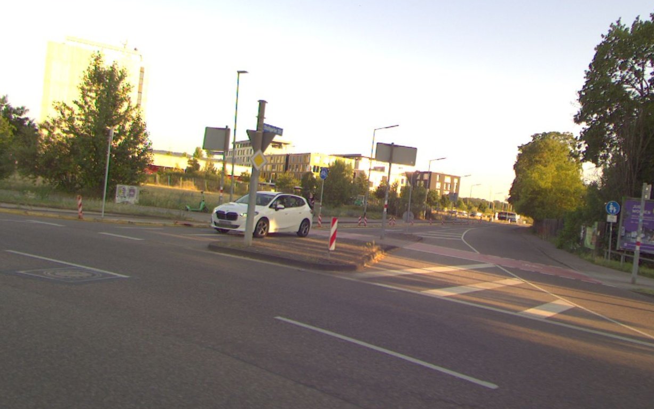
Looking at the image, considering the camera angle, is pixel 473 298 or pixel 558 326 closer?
pixel 558 326

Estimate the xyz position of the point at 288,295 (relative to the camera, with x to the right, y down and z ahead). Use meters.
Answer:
(-0.59, 1.37, 8.41)

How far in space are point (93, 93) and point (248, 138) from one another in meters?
20.6

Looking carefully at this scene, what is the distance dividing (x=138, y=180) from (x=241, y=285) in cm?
2441

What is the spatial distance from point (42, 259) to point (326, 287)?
465 centimetres

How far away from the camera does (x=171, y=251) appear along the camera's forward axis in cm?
1252

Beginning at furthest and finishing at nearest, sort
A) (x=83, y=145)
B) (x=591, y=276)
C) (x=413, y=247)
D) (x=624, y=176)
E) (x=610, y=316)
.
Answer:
(x=83, y=145) > (x=624, y=176) > (x=413, y=247) > (x=591, y=276) > (x=610, y=316)

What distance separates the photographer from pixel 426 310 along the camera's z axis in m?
8.44

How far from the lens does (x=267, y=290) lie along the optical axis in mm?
8718

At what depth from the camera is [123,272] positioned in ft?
28.9

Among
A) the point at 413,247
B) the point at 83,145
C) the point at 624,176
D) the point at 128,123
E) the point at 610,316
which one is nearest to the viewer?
the point at 610,316

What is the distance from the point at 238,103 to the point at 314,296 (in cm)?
2547

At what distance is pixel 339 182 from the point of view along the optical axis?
2415 inches

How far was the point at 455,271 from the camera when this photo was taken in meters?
14.9

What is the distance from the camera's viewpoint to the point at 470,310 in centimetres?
875

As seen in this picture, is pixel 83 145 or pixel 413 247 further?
pixel 83 145

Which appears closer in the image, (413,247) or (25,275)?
(25,275)

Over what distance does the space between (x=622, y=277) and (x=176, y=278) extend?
1719cm

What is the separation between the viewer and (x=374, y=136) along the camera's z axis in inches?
1993

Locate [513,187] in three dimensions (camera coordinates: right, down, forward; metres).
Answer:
(25.48, -2.27, 69.42)

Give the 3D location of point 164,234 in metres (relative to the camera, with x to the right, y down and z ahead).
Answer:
(-4.70, 0.87, 16.19)

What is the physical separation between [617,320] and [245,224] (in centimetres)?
1177

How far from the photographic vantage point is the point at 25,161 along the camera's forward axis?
31.5m
